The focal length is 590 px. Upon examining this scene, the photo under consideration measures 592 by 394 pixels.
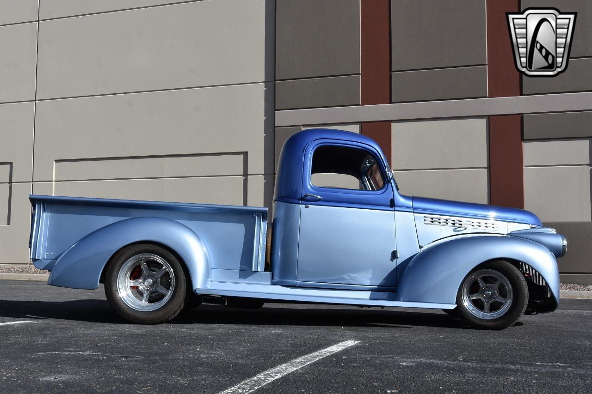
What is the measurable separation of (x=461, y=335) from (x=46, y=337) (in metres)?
3.63

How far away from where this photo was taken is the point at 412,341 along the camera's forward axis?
16.5 ft

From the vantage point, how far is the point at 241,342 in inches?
189

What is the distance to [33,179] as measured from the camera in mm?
17156

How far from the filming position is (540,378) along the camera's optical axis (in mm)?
3623

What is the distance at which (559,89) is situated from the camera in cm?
1334

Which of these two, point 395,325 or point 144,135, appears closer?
point 395,325

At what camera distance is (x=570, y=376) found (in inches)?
145

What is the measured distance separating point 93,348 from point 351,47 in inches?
460

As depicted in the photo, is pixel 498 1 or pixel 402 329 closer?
pixel 402 329

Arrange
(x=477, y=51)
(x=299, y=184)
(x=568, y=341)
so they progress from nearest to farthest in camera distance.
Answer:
1. (x=568, y=341)
2. (x=299, y=184)
3. (x=477, y=51)

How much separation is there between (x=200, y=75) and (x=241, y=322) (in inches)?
430

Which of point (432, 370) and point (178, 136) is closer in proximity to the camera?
point (432, 370)

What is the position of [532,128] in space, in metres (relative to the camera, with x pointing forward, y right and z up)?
(13.38, 5.34, 1.55)

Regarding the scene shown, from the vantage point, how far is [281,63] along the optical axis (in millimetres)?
15234

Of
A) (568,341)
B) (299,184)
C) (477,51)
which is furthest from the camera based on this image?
(477,51)

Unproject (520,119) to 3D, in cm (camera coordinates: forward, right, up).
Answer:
(1346, 509, 176)

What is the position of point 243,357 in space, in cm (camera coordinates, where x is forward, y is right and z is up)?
(417, -37, -113)

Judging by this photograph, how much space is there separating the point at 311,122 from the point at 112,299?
9802mm

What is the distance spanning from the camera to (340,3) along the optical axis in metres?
14.9

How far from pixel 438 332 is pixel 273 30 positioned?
37.8 ft

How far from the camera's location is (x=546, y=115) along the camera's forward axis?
13344mm

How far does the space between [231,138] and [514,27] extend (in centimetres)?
739
